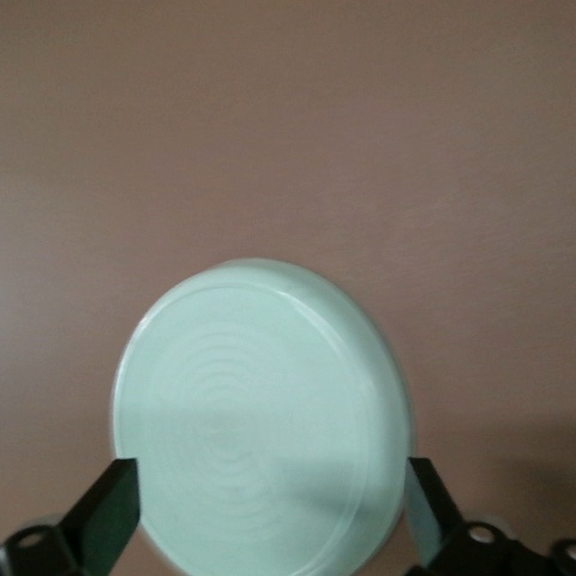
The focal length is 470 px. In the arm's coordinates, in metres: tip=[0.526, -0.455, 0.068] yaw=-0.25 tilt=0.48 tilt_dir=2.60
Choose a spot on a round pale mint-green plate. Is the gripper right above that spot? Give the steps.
Round pale mint-green plate: at (262, 408)
Spot straight below the gripper: (332, 432)
Error right in the image ~ -0.037 m
Error up in the image ~ 0.008 m
Image right, in the arm's axes = (cos(yaw), sin(yaw)) = (cos(-0.25), sin(-0.25)) = (0.969, -0.247)
Image up, in the arm's axes = (-sin(yaw), cos(yaw)) = (0.247, 0.969)
Move = error right * image right + error up * image up = -0.037 * (0.969, -0.247) + 0.008 * (0.247, 0.969) = (-0.034, 0.017) m
Goal = tip + move = (0.526, -0.455) + (-0.034, 0.017) = (0.492, -0.438) m
Length of the move = sqrt((-0.034)**2 + 0.017**2) = 0.038 m
Lined up (within 0.02 m)? 0.038 >= 0.02, so no
